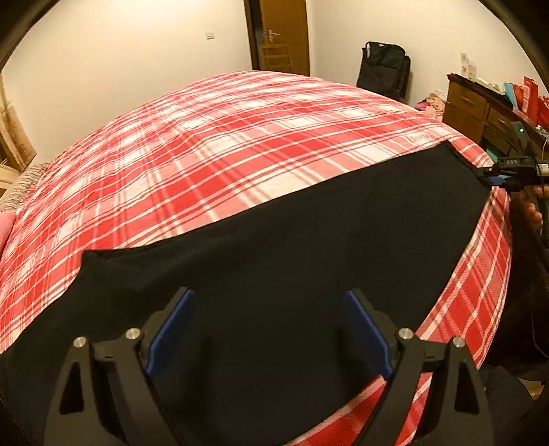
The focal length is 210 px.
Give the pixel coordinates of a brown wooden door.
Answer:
(280, 35)

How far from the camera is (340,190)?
211 millimetres

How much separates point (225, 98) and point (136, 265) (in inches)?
23.59

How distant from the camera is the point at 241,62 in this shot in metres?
1.744

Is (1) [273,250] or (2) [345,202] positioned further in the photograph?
(2) [345,202]

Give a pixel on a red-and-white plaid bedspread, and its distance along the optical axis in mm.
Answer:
[219,144], 328 mm

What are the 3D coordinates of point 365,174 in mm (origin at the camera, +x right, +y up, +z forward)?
(121, 74, 234)

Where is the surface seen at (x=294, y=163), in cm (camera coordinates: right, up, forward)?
(3.4, 9.3, 26.2)

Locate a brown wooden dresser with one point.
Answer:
(477, 106)

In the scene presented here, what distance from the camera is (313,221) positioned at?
189 mm

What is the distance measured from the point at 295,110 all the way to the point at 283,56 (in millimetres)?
2074

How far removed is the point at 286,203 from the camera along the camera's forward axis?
205mm

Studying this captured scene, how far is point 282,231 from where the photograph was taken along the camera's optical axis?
184 millimetres

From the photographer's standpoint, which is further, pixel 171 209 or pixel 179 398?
pixel 171 209

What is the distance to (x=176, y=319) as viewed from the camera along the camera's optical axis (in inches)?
3.38

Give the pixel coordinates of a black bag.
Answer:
(384, 69)

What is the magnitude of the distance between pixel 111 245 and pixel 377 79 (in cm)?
232.8

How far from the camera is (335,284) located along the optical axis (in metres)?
0.151

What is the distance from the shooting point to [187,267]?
16.8cm

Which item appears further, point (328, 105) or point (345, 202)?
point (328, 105)

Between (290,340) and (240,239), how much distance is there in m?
0.095
